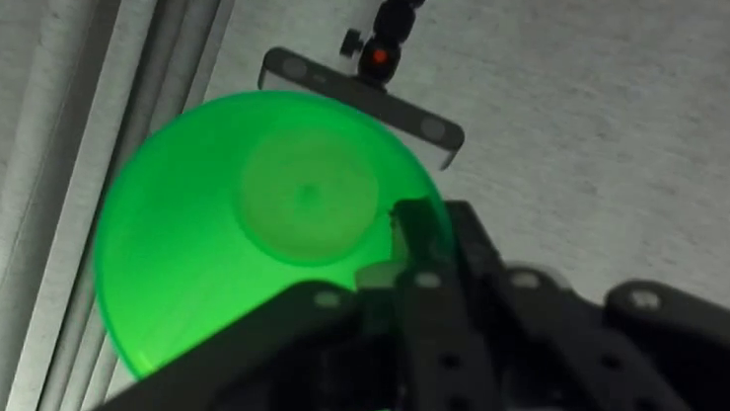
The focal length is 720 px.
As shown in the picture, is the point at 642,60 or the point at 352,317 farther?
the point at 642,60

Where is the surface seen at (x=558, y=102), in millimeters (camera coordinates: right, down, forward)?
(275, -149, 1061)

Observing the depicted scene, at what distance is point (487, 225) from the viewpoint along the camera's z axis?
111.8cm

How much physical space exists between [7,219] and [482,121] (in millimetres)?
830

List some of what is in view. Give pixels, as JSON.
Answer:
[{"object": "cup", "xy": [216, 222]}]

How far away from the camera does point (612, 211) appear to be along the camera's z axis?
108.5 centimetres

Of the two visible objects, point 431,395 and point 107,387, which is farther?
point 107,387

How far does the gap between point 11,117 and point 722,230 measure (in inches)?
43.97

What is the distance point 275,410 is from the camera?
0.382ft

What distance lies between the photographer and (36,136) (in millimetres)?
1179

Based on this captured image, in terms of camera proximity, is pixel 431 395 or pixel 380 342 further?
pixel 380 342

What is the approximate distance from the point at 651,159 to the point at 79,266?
935 mm

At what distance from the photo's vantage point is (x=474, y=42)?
1.056m

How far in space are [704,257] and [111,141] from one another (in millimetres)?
909

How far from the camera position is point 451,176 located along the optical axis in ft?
3.635

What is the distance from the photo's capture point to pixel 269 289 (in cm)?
19.0

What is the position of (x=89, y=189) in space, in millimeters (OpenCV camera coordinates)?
(-463, -27, 1179)

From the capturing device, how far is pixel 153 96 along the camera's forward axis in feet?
3.674
